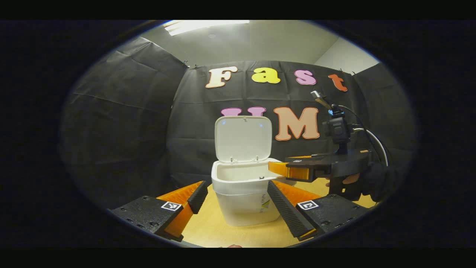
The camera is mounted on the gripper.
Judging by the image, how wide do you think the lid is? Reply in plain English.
Edge to edge, the lid spans 197 mm.
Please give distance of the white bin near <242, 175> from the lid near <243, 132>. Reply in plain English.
The distance separating the white bin near <242, 175> and the lid near <243, 132> is roughly 170 mm.
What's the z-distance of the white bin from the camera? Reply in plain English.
The white bin is at a depth of 389 mm.
